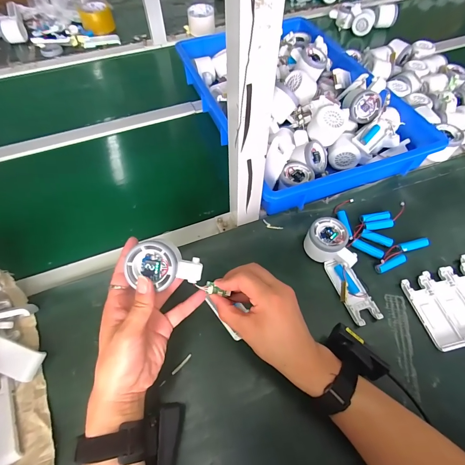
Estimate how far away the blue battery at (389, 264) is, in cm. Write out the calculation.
Endpoints: (376, 271), (406, 256)
Physical span ≈ 5.2 cm
Span in the image = √((406 - 376)² + (271 - 256)²) = 34 px
Focal length ≈ 290 px
Distance = focal length × physical span / span in the image = 290 × 5.2 / 34 = 44.4 cm
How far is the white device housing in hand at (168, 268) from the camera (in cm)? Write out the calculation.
Endpoints: (124, 261), (202, 273)
Physical span ≈ 9.0 cm
Span in the image = √((202 - 124)² + (273 - 261)²) = 79 px
Distance = focal length × physical span / span in the image = 290 × 9.0 / 79 = 33.0 cm
